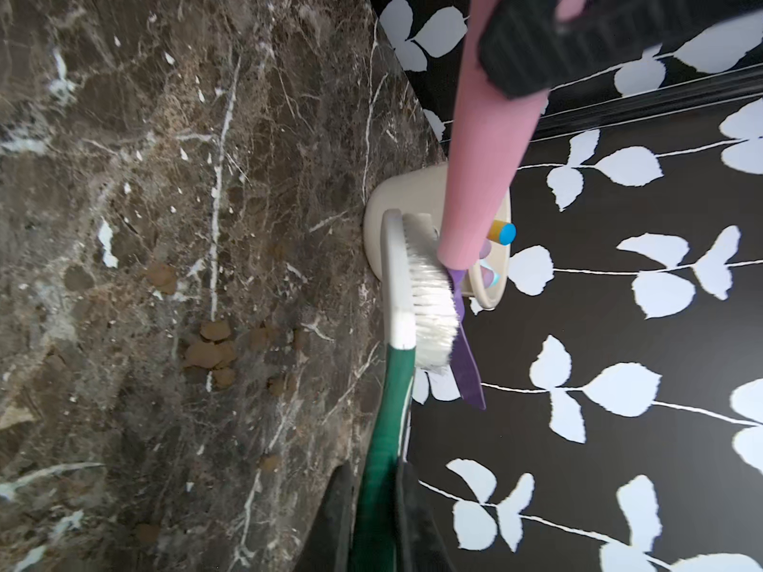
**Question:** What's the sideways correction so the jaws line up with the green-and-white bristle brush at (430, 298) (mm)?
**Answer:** right 24 millimetres

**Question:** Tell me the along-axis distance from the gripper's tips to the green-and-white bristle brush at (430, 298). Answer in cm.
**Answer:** 5.0 centimetres

